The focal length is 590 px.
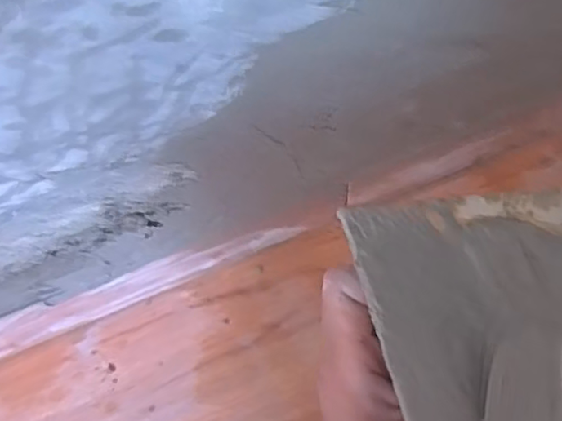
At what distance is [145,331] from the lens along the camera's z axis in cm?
58.2

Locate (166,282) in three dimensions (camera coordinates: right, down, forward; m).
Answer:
(-0.106, 0.060, 0.563)

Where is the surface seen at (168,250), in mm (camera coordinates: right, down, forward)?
(-94, 28, 503)

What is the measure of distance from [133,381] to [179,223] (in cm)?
18.5

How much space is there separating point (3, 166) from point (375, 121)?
24.4 centimetres

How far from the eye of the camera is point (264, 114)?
1.177 ft

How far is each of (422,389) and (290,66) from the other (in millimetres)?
179

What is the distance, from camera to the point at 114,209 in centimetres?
40.3

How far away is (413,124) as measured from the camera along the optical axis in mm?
454

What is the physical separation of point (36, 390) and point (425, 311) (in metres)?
0.458

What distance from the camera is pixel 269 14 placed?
269 mm

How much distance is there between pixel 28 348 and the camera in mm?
577

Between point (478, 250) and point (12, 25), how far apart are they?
201 millimetres

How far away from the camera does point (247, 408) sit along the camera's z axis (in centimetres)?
55.7

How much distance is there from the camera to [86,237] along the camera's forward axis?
1.387ft

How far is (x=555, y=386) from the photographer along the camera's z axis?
216 mm

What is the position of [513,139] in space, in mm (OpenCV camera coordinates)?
(227, -74, 585)
